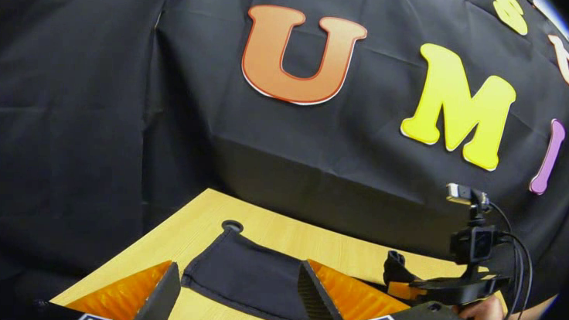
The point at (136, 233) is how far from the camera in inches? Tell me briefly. The point at (136, 233) sits 29.4 inches from the camera.
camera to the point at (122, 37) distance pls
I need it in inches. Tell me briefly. The estimated depth of the point at (122, 37) from the camera is 19.3 inches.
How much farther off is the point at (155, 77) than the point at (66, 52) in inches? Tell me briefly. Relative to the point at (66, 52), the point at (155, 77) is further back by 9.3 inches.
